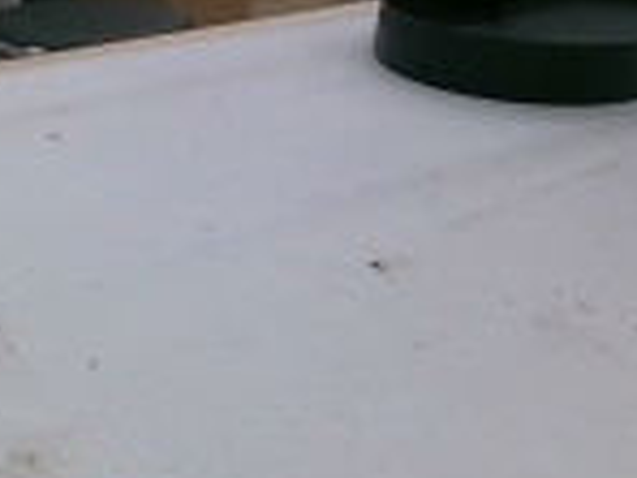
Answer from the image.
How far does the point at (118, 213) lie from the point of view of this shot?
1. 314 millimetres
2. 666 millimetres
1. 314 millimetres
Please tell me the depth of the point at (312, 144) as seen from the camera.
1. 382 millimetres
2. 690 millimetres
1. 382 millimetres
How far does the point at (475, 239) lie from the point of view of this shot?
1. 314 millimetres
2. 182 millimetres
1. 314 millimetres
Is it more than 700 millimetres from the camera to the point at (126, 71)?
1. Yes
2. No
2. No
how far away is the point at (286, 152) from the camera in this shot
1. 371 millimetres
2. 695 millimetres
1. 371 millimetres
